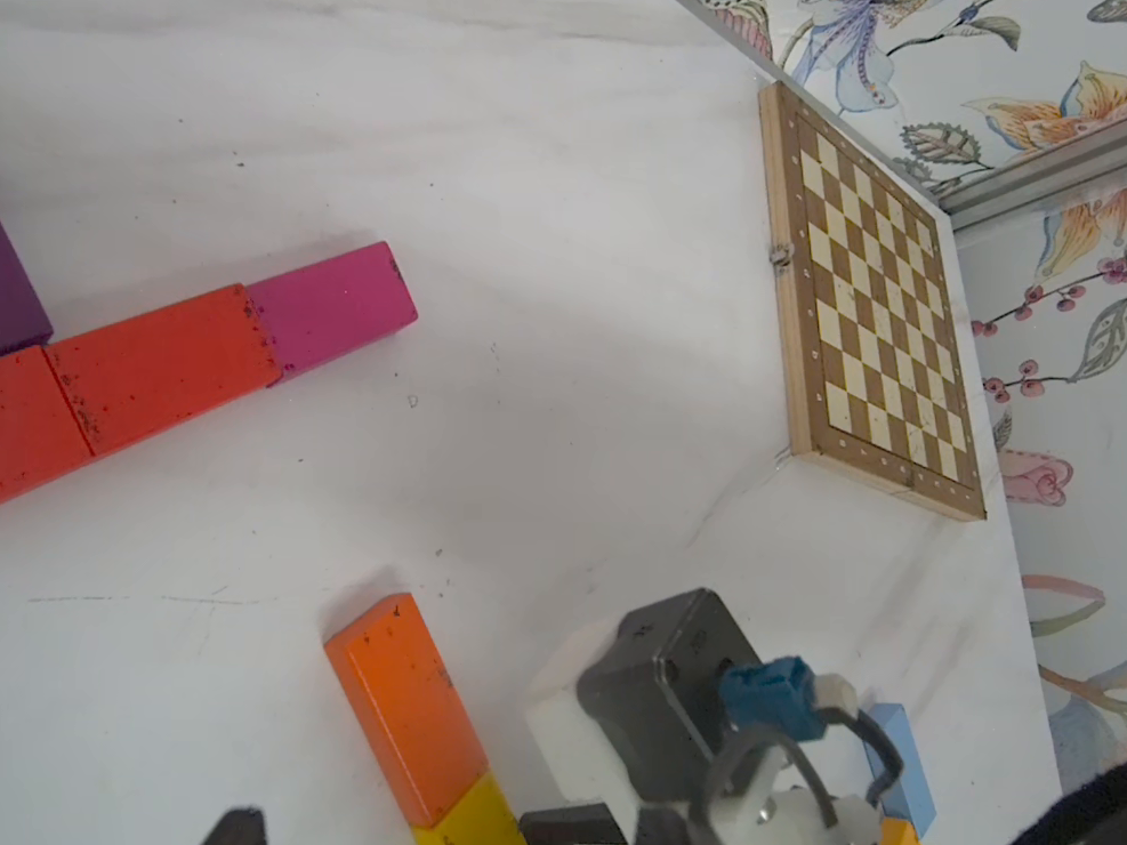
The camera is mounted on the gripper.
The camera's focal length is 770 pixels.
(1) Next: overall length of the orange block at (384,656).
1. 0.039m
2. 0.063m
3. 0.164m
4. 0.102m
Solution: 2
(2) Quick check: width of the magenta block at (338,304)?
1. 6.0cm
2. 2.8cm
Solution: 2
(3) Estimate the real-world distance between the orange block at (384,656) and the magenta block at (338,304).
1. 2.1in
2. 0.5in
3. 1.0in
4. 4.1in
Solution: 4
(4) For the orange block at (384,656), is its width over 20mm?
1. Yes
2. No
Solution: 1
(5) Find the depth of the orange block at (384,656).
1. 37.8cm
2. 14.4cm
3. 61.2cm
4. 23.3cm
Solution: 4
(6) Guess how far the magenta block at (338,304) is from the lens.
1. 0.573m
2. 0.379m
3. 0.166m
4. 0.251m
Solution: 4
